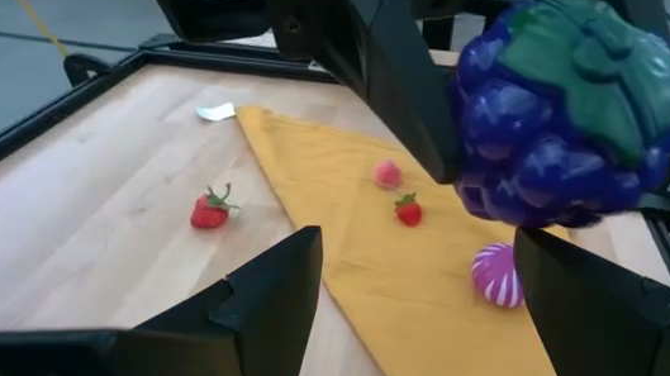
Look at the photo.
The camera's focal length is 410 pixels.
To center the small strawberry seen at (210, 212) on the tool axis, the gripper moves 0.178 m left and 0.112 m down.
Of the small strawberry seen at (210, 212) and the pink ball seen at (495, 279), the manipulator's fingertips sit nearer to the pink ball.
